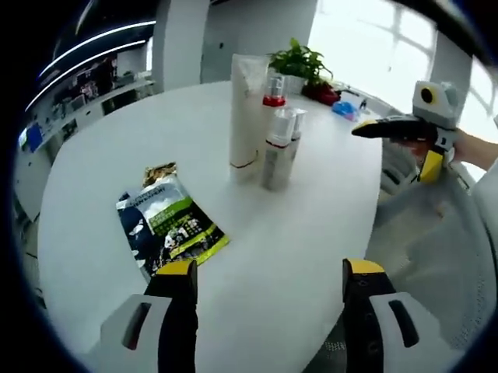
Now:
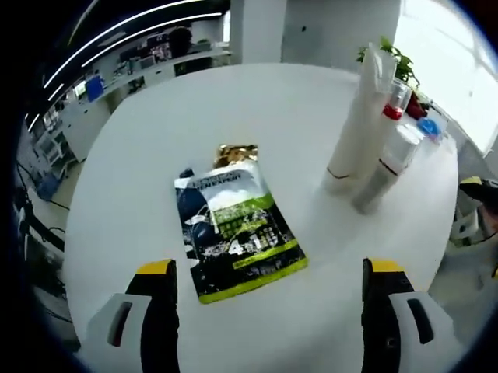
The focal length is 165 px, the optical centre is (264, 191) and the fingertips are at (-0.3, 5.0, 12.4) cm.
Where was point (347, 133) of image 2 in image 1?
[234, 129]
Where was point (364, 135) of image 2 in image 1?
[248, 126]
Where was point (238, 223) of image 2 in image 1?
[168, 223]
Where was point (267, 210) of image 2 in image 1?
[188, 208]
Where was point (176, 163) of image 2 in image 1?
[114, 191]
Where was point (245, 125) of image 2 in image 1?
[165, 148]
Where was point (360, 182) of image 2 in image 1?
[260, 165]
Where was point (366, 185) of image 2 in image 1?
[263, 165]
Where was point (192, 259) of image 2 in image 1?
[139, 260]
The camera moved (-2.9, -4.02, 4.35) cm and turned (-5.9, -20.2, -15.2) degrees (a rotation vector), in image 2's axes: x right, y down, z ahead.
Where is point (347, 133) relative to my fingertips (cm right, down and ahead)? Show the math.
In image 1: (234, 129)
Lens distortion: too large to triangulate
Depth by eye ≈ 14.2 cm
Right of the camera ≈ 8.2 cm
Down from the camera ≈ -5.8 cm
From the fingertips = (right, down, depth) − fingertips = (8.2, -5.8, 14.2) − (-0.3, 5.0, 12.4) = (8.5, -10.8, 1.8) cm
Would closing now pinch that exact spot? no
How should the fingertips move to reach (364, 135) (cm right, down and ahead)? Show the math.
In image 1: (248, 126)
Lens distortion: too large to triangulate
Depth by eye ≈ 13.9 cm
Right of the camera ≈ 10.1 cm
Down from the camera ≈ -5.7 cm
From the fingertips = (right, down, depth) − fingertips = (10.1, -5.7, 13.9) − (-0.3, 5.0, 12.4) = (10.4, -10.7, 1.5) cm
Would closing now pinch that exact spot? no
